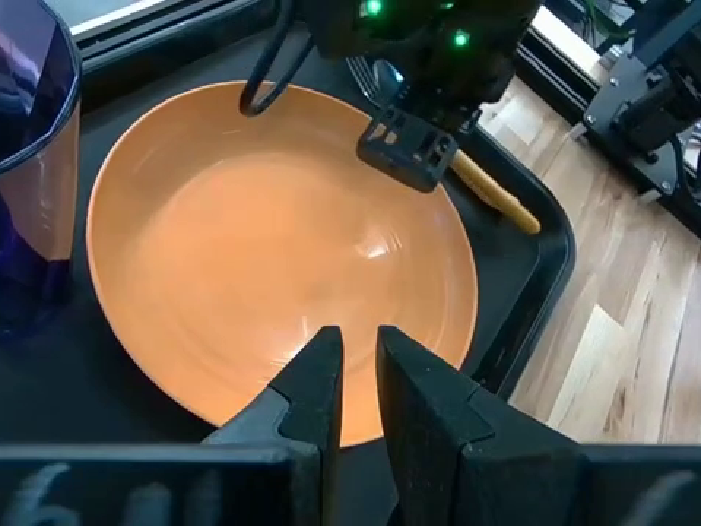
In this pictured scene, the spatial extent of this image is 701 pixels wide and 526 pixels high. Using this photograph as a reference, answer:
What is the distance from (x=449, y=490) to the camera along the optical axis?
0.067m

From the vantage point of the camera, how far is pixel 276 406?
0.066m

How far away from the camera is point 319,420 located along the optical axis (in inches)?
2.53

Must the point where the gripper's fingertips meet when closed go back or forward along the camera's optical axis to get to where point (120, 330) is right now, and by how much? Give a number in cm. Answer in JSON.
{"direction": "forward", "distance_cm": 11.6}

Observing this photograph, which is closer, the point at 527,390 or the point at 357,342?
the point at 357,342

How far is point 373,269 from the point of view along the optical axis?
34.1 centimetres

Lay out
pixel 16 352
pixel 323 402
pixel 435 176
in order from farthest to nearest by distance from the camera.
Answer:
pixel 435 176
pixel 16 352
pixel 323 402

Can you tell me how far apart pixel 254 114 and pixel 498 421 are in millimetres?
308

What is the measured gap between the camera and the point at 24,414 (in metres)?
0.220

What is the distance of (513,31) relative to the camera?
0.847 ft

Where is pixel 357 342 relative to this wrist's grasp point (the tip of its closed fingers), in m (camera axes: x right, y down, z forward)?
(0.001, 0.032, 0.199)

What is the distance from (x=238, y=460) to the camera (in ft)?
0.112

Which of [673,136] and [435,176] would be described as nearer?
[435,176]

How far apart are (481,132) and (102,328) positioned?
0.348 m

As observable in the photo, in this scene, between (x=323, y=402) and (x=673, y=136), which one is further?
(x=673, y=136)

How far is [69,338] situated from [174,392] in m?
0.073

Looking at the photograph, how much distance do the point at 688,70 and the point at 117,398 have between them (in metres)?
0.562

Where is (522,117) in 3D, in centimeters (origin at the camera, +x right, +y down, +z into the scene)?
(18.2, -15.5, 51.7)

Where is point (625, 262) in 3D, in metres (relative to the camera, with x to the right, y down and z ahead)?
(0.269, -0.001, 0.479)

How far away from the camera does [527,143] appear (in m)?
0.500

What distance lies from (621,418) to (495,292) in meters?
0.141

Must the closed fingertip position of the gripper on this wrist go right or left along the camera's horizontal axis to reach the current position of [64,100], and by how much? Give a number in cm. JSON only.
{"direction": "left", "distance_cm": 9.6}

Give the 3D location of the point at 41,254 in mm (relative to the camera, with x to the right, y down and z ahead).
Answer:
(-122, -3, 177)

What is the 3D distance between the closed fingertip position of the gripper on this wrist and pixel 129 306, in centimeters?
18.4

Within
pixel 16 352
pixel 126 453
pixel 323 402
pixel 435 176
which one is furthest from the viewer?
pixel 435 176

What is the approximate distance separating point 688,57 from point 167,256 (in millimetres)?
504

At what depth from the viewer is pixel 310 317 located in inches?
11.96
